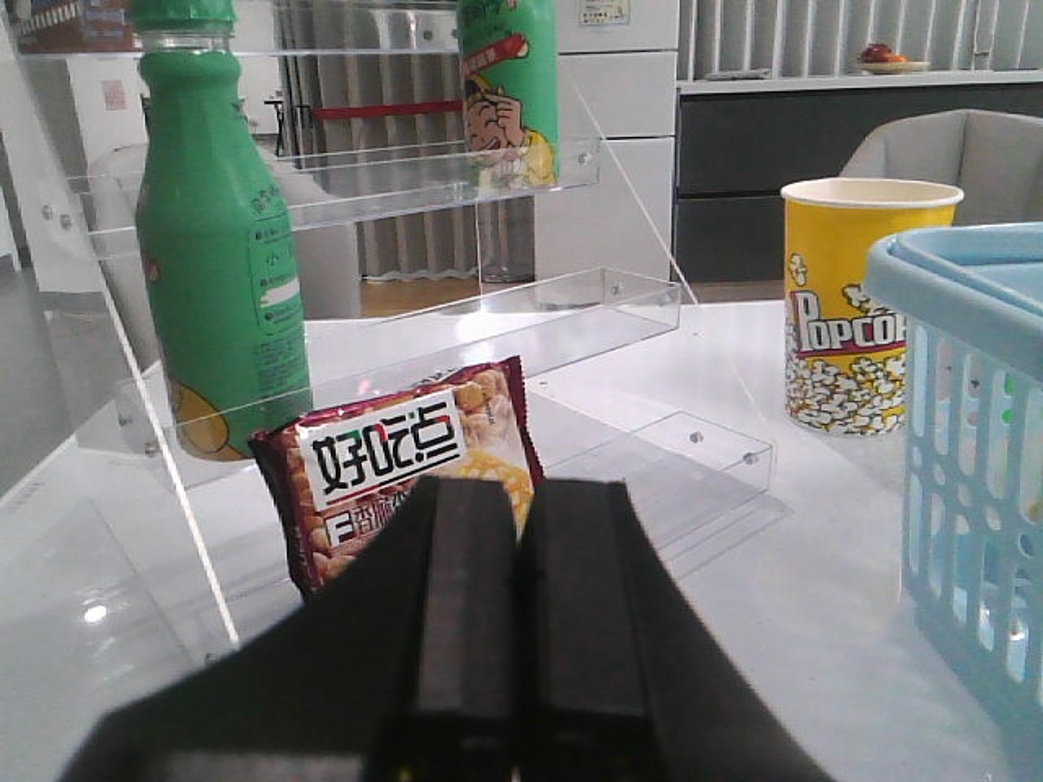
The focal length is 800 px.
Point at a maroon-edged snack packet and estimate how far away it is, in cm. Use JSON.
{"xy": [343, 465], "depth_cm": 35.0}
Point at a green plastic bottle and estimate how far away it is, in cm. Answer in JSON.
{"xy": [215, 240], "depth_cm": 34.1}
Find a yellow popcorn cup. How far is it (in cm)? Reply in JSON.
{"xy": [844, 341], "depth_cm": 56.6}
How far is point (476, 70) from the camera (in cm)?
51.5
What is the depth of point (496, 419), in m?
0.40
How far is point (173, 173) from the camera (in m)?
0.34
